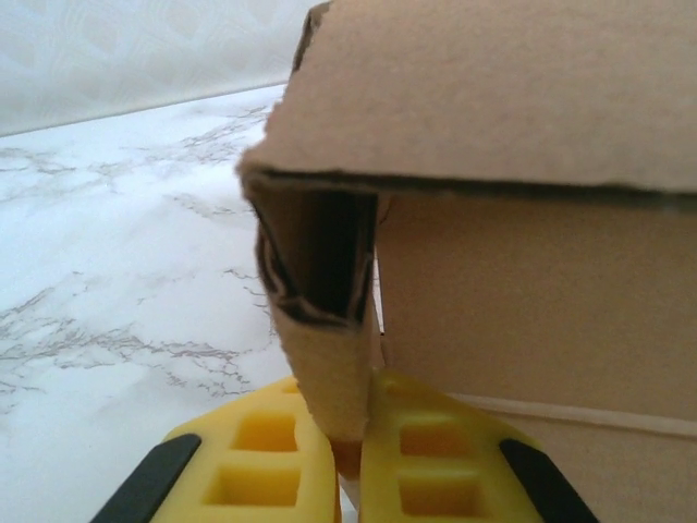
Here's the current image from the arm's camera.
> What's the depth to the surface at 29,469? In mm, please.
Estimated at 189 mm.
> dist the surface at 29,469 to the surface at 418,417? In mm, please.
Straight line: 206 mm.
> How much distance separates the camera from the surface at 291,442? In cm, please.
Roughly 7.1 cm.
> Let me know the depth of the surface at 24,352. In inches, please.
Looks like 8.8 in.
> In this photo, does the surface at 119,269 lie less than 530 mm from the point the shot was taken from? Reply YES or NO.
YES
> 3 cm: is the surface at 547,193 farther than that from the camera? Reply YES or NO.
YES
